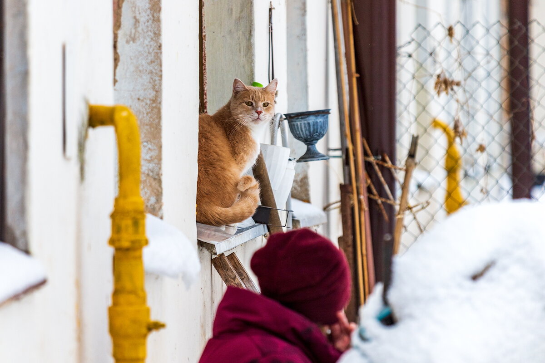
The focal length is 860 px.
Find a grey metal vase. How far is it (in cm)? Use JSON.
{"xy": [309, 131], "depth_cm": 308.0}
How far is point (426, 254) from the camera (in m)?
1.54
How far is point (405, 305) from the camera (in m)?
1.52
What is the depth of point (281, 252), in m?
1.95
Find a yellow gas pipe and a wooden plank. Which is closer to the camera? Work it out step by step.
Yellow gas pipe: pixel (451, 169), depth: about 484.1 cm
Wooden plank: pixel (266, 193), depth: about 283.6 cm
Compare the depths: 283.6 < 484.1
Answer: wooden plank
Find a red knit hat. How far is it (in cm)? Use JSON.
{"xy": [304, 273], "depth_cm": 193.6}
